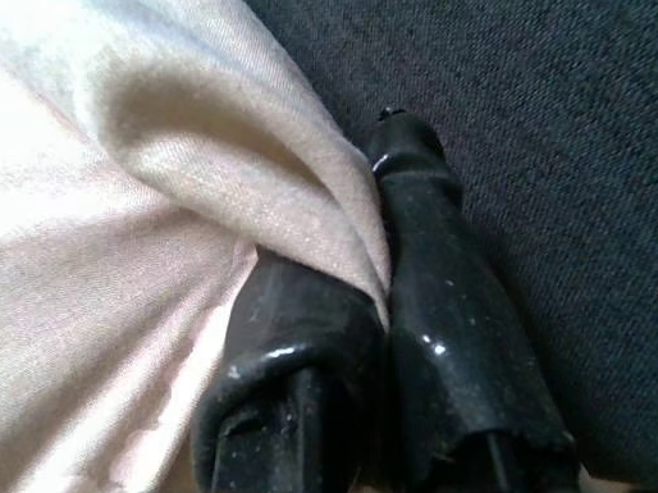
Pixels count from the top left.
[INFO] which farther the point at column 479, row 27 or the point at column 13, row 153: The point at column 479, row 27
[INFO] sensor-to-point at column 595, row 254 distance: 4 inches
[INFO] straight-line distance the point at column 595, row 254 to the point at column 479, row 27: 2 inches
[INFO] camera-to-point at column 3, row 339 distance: 3 inches
